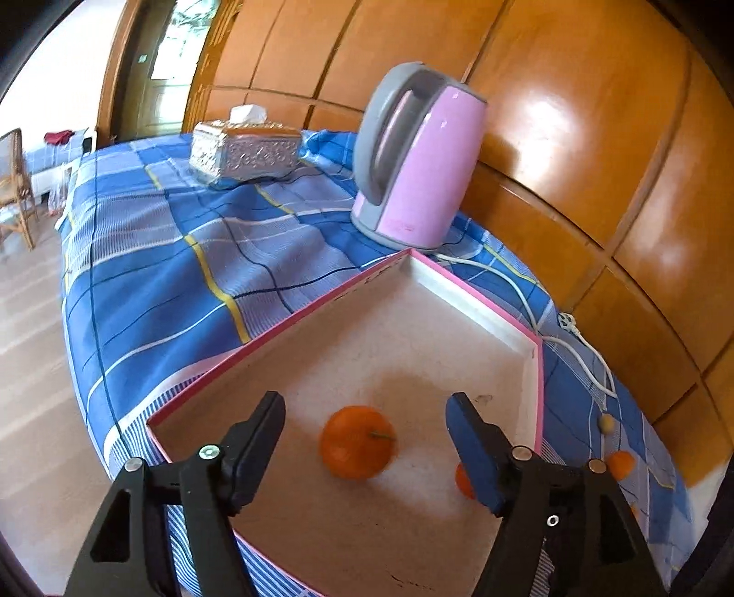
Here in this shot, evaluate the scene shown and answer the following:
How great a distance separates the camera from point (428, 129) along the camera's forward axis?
0.873 ft

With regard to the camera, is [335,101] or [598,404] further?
[335,101]

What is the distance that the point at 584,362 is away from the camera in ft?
1.12

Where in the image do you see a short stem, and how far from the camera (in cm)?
[381,436], 12.5 cm

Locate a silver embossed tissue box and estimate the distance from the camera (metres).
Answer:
(243, 154), 0.346 metres

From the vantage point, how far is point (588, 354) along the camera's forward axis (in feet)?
1.19

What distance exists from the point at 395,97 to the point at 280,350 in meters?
0.26

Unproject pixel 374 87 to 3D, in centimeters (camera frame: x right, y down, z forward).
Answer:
(2.3, -53.7, 48.8)

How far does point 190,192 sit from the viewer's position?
1.050ft

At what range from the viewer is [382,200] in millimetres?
330

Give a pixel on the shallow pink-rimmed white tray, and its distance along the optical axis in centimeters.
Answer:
(428,337), 25.1 centimeters

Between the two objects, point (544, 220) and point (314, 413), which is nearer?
point (314, 413)

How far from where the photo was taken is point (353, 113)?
550 millimetres

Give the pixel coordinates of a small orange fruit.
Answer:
(622, 465)

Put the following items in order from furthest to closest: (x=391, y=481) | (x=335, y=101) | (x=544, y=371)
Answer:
1. (x=335, y=101)
2. (x=544, y=371)
3. (x=391, y=481)

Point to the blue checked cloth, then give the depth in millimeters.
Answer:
[152, 276], 183 millimeters

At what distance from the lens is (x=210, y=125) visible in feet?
1.02

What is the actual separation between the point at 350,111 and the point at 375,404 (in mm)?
678

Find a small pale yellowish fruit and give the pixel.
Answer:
[607, 423]

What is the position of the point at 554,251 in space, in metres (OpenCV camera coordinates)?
(0.348, -0.125, 0.420)

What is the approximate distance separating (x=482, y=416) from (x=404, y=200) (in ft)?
0.85

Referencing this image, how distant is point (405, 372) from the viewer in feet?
0.68

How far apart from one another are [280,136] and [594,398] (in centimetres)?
64.0
